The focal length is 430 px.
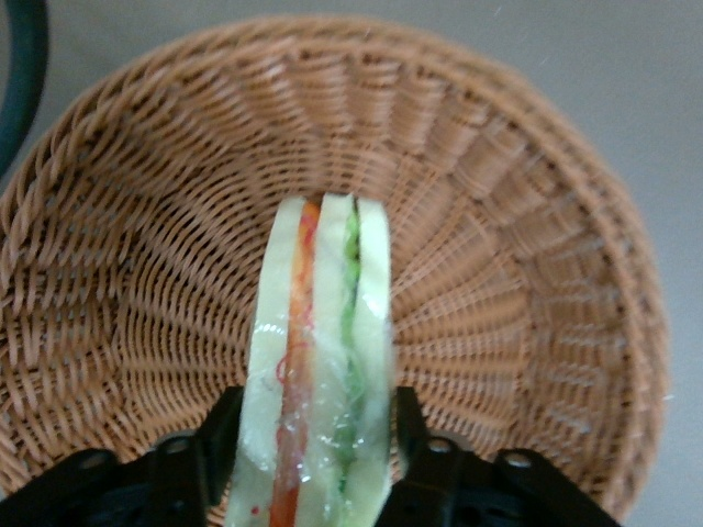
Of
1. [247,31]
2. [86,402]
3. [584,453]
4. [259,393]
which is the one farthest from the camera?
[86,402]

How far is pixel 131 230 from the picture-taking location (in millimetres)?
210

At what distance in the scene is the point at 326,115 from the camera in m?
0.19

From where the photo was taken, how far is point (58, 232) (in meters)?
0.18

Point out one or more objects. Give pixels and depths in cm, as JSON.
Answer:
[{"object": "basket", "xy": [143, 253], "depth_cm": 21.4}, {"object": "sandwich", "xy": [324, 329], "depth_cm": 15.2}]

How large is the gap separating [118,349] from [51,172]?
0.10 metres

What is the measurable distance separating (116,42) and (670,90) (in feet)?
0.91

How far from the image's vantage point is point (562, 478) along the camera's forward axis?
10.0 centimetres

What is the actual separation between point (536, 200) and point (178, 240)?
16.9 cm

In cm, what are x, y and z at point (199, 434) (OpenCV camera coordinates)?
(-4.5, 4.7, 12.2)

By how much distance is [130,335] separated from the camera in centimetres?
21.9

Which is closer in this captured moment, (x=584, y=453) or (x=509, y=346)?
(x=584, y=453)

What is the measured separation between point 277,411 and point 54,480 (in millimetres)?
58

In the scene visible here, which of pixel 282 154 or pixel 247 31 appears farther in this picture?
pixel 282 154

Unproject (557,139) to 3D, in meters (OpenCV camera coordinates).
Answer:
(0.077, -0.049, 0.160)

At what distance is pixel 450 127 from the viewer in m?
0.18

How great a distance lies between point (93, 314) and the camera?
0.696ft

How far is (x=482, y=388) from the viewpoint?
0.22 m
